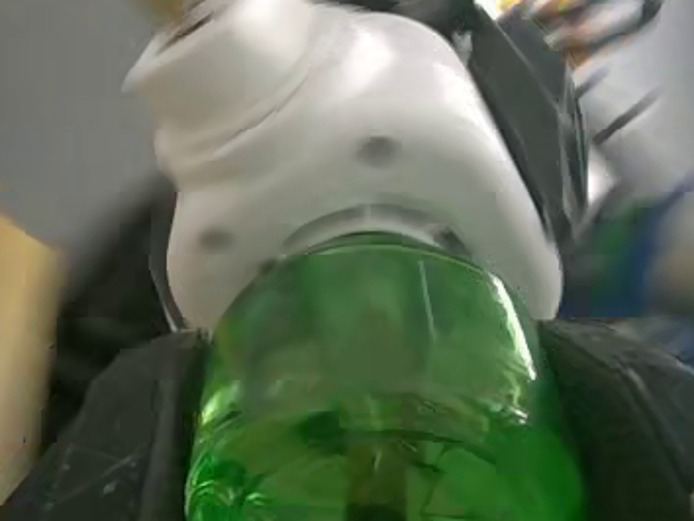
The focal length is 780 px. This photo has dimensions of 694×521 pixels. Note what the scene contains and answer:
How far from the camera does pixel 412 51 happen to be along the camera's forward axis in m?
0.11

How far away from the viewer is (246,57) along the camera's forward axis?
0.324 feet

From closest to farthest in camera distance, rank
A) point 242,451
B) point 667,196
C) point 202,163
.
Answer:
point 242,451
point 202,163
point 667,196

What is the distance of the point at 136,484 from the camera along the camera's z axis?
0.213 ft

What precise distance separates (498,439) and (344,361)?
1.7cm

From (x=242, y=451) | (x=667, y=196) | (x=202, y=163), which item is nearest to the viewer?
(x=242, y=451)

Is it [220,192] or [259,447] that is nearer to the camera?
[259,447]

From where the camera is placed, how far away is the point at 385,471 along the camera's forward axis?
0.252 feet

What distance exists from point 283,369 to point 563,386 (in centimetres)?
3.2

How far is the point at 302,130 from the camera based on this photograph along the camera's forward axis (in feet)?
0.33

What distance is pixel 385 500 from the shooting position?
3.10 inches

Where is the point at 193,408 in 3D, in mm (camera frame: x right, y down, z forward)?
(-17, 16, 82)

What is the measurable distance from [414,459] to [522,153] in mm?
73

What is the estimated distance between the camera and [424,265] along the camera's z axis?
0.09m

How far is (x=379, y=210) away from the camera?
0.10 meters

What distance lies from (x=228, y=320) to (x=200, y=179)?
2.3cm

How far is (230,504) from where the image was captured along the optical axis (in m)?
0.08

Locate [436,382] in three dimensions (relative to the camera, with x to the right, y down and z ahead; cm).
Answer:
(0.8, 1.2, 7.4)

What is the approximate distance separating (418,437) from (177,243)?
1.93 inches

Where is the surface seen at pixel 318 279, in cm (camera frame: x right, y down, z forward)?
(-0.4, 0.2, 9.0)

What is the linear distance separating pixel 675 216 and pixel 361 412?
0.762 feet

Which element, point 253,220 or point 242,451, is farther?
point 253,220
